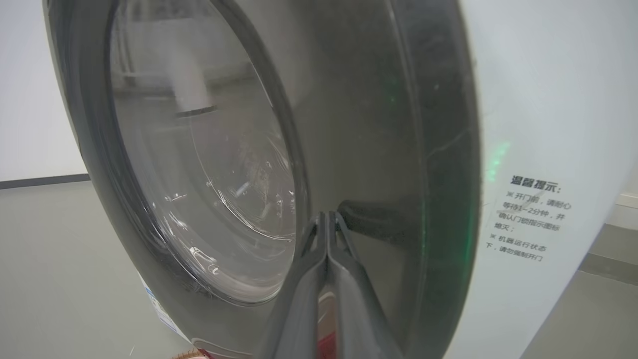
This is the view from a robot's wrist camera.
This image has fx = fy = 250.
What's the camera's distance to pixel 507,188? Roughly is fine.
0.14 meters.
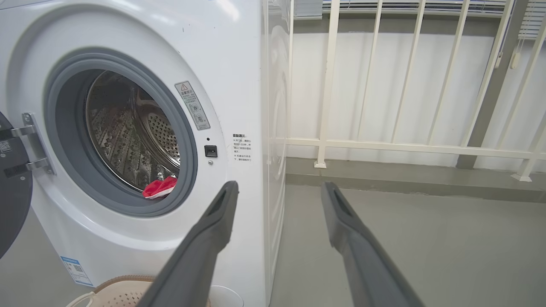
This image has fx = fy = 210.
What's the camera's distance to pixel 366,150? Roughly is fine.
1.37 meters.
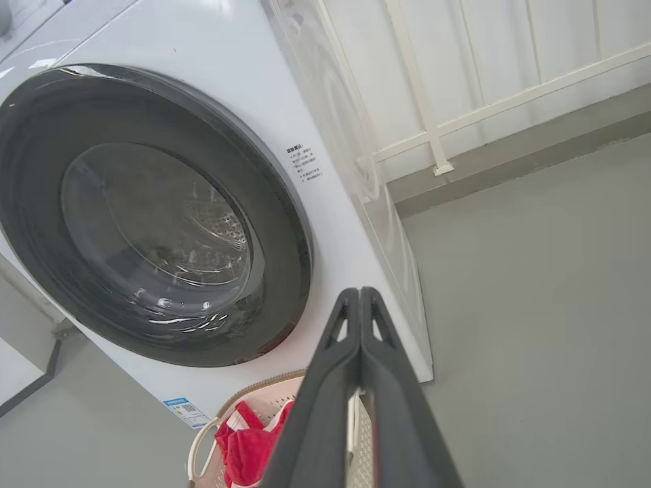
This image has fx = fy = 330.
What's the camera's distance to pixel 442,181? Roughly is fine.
1.25 meters.
